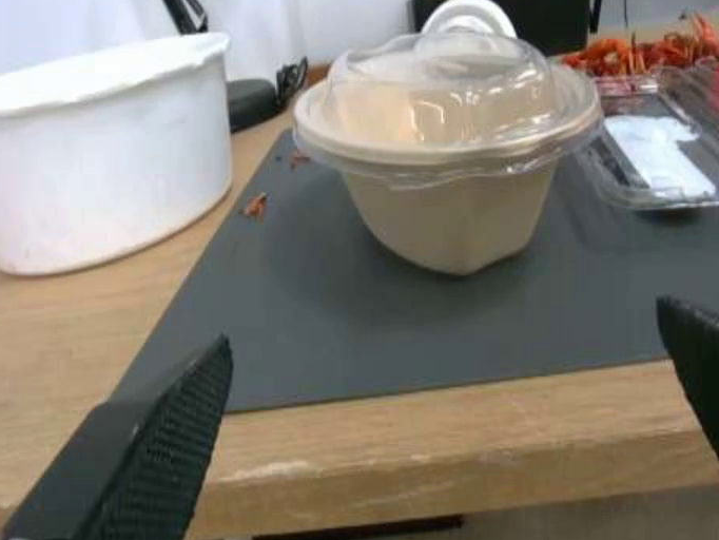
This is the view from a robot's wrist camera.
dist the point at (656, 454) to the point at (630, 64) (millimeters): 356
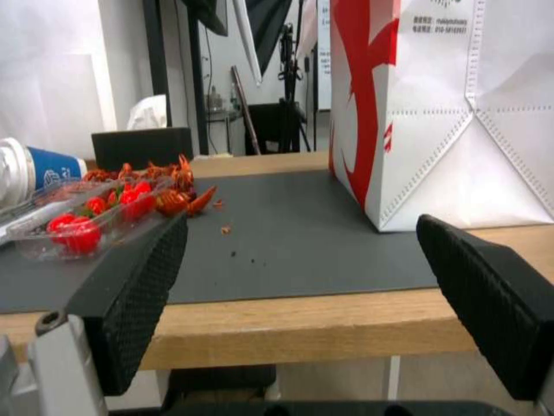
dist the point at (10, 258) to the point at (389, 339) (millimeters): 400
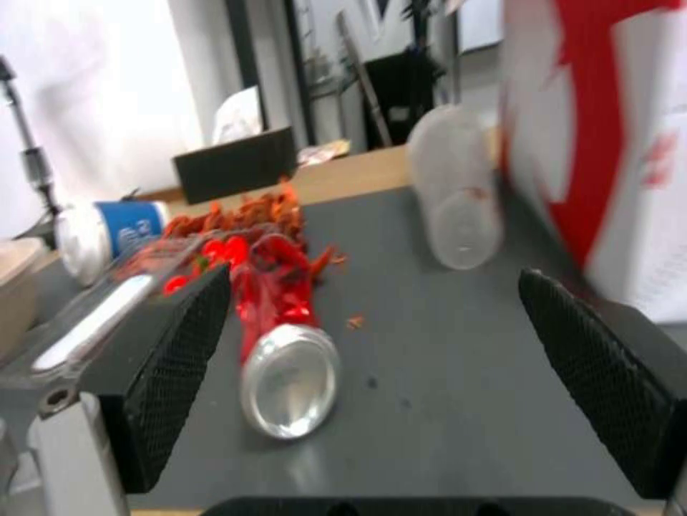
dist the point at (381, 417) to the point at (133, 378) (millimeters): 156
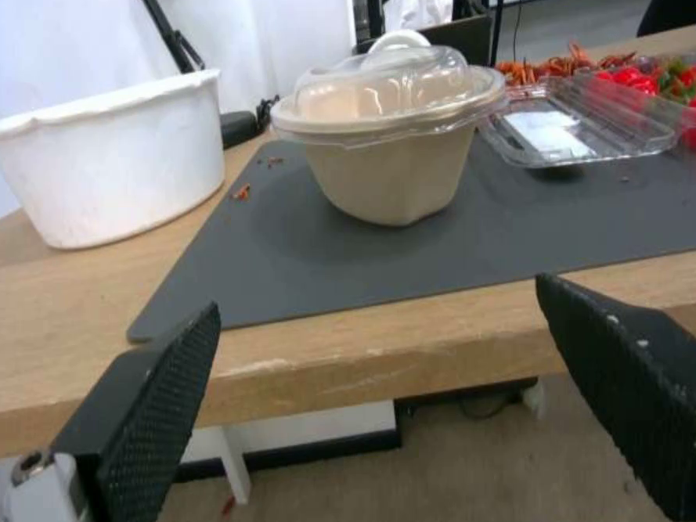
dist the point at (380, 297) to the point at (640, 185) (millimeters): 188
